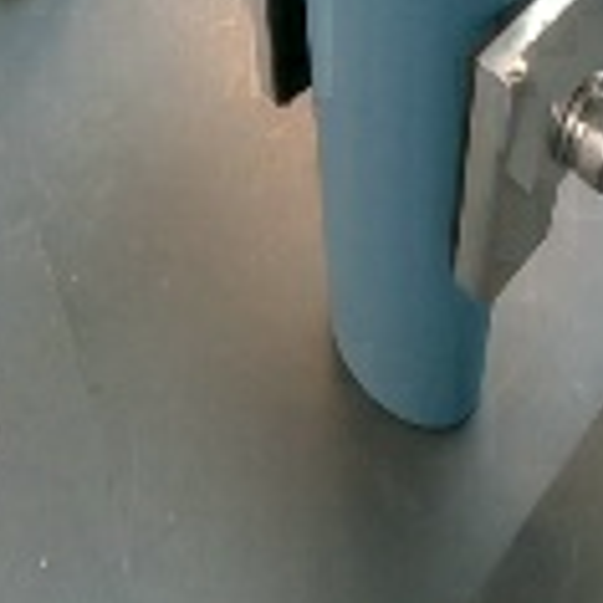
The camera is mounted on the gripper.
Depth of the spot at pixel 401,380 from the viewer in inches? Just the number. 6.7
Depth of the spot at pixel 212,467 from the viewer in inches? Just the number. 7.4
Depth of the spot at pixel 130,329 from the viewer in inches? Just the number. 8.1
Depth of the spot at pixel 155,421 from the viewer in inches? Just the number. 7.7
